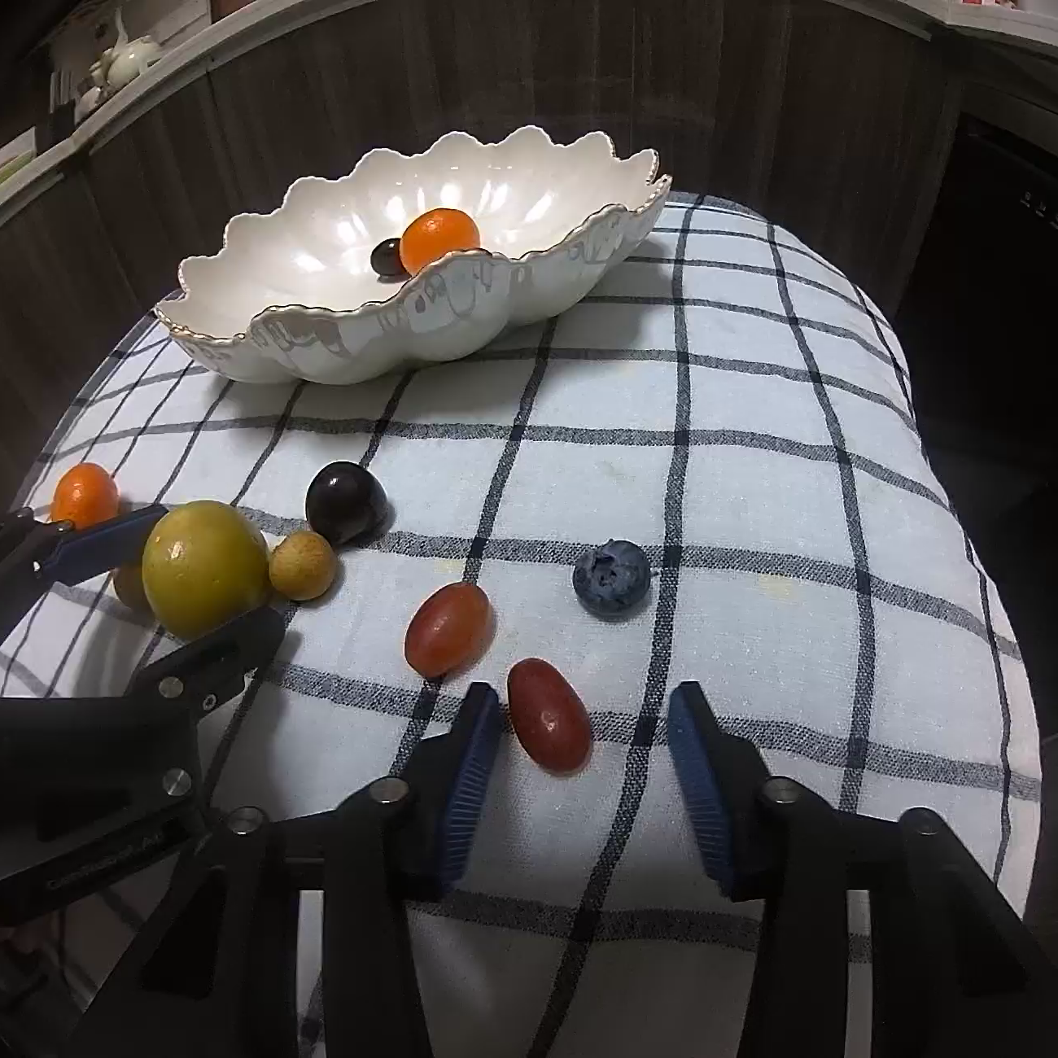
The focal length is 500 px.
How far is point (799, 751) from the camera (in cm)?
11.5
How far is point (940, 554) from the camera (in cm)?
14.4
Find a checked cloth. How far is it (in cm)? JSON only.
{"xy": [739, 487], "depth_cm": 16.1}
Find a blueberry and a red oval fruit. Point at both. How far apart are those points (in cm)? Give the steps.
Blueberry: pixel (611, 577), depth ≈ 13.4 cm
Red oval fruit: pixel (548, 717), depth ≈ 11.4 cm
Difference in the image plane ≈ 3.6 cm
Depth difference = 13.4 - 11.4 = 2.0 cm
Total distance = √(difference in the image plane² + depth difference²) = √(3.6² + 2.0²) = 4.1 cm
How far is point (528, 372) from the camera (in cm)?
20.3
